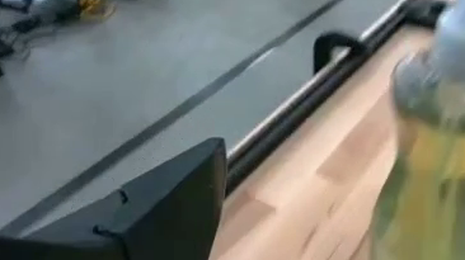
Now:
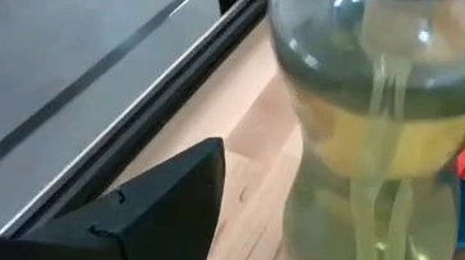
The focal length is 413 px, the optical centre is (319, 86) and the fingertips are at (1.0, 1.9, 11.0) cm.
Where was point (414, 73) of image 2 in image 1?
[461, 116]
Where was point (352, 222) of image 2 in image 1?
[422, 209]
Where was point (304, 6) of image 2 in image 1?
[410, 77]
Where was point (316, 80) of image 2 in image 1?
[413, 117]
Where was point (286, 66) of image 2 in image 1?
[398, 106]
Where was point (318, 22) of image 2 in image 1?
[416, 85]
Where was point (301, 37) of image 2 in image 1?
[407, 92]
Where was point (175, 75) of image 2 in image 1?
[280, 119]
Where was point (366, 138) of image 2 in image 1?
[435, 148]
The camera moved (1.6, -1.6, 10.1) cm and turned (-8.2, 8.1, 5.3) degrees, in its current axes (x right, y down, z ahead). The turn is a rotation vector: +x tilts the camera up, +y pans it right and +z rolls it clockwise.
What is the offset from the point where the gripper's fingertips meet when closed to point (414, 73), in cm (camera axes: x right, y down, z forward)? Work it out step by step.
Match in image 1: (461, 116)
Lens distortion: small, but there's too little parallax to triangulate reliably
Depth by eye ≈ 8.5 cm
Right of the camera = (x − centre x) × depth / focal length = (414 − 319) × 8.5 / 413 = 2.0 cm
Down from the camera = (y − centre y) × depth / focal length = (73 − 86) × 8.5 / 413 = -0.3 cm
From the fingertips = (right, down, depth) − fingertips = (2.0, -0.3, 8.5) − (1.0, 1.9, 11.0) = (1.0, -2.2, -2.5) cm
Between the fingers? no
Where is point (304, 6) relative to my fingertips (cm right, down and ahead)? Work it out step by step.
Match in image 1: (410, 77)
Lens distortion: small
Corrected for the turn = (410, 77) rotated by (8.2, -8.1, -5.3) degrees = (347, 12)
Shift in x = 347 − 304 = 43 px
Pixels from centre = 347 − 319 = 28 px
Depth = (focal length × move right − pixels from centre × move ahead) / shift = (413 × 1.6 − 28 × 10.1) / 43 = (660.8 − 282.8) / 43 = 378 / 43 = 8.8 cm
Right of the camera = (x − centre x) × depth / focal length = (304 − 319) × 8.8 / 413 = -0.3 cm
Down from the camera = (y − centre y) × depth / focal length = (6 − 86) × 8.8 / 413 = -1.7 cm
From the fingertips = (right, down, depth) − fingertips = (-0.3, -1.7, 8.8) − (1.0, 1.9, 11.0) = (-1.3, -3.6, -2.2) cm
Between the fingers? no
